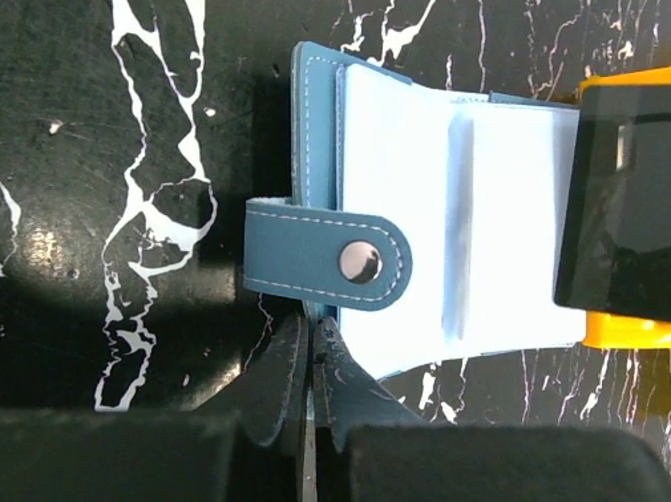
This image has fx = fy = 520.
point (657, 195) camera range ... 189 millimeters
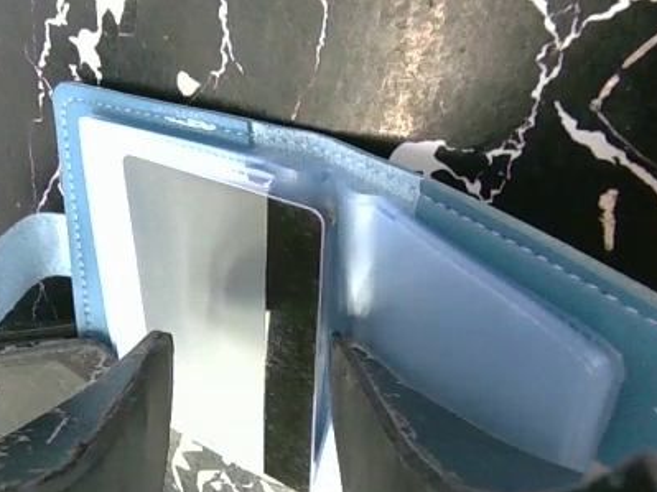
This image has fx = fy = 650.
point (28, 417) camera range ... 185 millimeters
